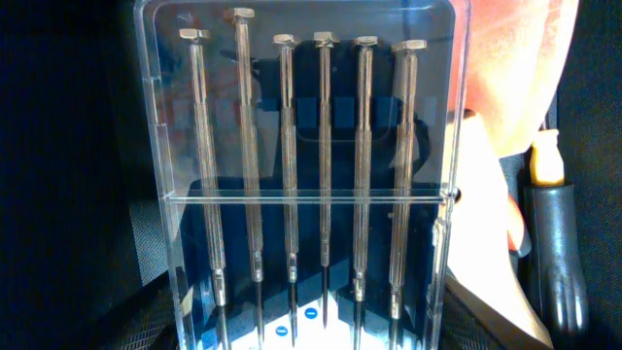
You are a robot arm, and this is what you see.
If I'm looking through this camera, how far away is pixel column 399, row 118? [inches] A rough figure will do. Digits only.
3
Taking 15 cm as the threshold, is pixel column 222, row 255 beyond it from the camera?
no
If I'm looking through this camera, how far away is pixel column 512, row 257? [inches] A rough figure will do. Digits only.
6
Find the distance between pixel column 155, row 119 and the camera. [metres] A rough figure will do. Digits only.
0.08
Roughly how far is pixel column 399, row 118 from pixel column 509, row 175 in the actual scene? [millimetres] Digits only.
95
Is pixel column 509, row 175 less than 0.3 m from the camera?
yes
